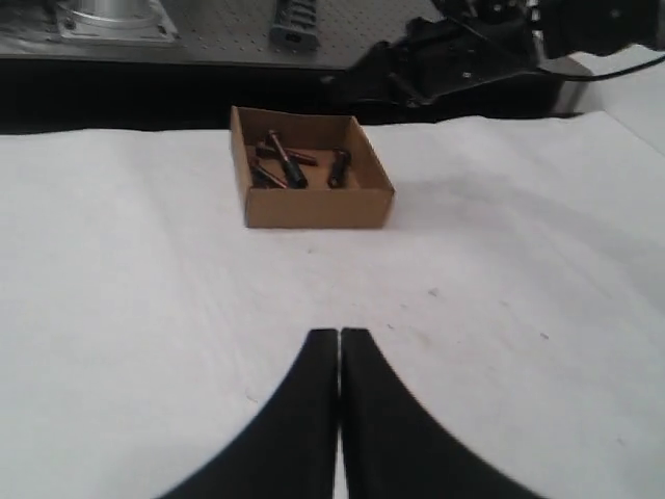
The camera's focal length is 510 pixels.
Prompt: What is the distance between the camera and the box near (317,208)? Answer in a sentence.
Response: Looking through the camera, the box near (317,208) is about 50.4 centimetres away.

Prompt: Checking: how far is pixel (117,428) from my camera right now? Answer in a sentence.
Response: Looking through the camera, pixel (117,428) is about 33.3 centimetres away.

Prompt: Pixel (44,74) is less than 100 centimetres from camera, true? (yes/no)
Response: Yes

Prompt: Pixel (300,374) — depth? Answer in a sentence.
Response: Pixel (300,374) is at a depth of 9.3 centimetres.

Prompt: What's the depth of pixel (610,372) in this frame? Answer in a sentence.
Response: In camera coordinates, pixel (610,372) has a depth of 46.2 centimetres.

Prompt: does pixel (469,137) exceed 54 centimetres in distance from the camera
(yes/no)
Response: Yes

